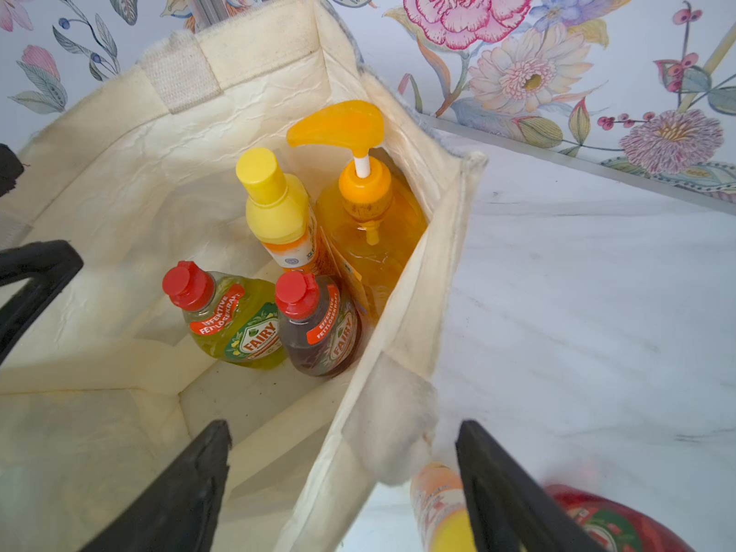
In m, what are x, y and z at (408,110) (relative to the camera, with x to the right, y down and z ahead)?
(0.017, -0.068, 0.134)

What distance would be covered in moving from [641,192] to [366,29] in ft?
1.42

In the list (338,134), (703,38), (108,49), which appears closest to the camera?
(338,134)

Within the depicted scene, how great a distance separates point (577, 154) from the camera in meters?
0.48

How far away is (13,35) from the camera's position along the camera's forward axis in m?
0.33

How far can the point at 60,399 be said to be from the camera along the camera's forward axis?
0.23 metres

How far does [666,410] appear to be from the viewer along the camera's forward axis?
34.4 cm

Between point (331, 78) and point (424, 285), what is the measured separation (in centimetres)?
14.2

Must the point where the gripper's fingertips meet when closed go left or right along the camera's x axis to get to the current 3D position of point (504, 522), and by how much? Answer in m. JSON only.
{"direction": "right", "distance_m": 0.042}

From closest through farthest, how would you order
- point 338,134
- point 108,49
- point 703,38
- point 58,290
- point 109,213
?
point 58,290, point 338,134, point 109,213, point 703,38, point 108,49

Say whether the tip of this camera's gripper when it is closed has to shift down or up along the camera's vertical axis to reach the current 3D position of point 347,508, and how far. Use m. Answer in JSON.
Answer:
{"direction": "down", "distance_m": 0.041}

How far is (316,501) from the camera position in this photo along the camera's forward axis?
131mm

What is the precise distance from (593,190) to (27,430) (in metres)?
0.62

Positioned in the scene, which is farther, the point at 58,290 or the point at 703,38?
the point at 703,38

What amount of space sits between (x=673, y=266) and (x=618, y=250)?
0.183ft

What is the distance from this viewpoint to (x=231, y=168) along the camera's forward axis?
230mm

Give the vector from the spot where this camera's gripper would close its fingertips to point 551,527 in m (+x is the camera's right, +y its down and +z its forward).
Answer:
(0.043, -0.002, -0.033)

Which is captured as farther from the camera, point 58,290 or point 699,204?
point 699,204

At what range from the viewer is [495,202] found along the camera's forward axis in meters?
0.44

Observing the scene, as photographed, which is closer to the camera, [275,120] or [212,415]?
[275,120]

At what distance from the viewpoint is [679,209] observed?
1.378ft

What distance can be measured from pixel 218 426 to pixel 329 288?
0.15 metres

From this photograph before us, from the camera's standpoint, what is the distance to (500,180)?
45.5cm

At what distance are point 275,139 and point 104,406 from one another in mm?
279

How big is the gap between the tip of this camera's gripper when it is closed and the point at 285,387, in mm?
293

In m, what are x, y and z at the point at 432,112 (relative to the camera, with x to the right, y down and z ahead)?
(0.105, -0.258, 0.523)

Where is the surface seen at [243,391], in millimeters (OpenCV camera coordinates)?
(-153, 130, 369)
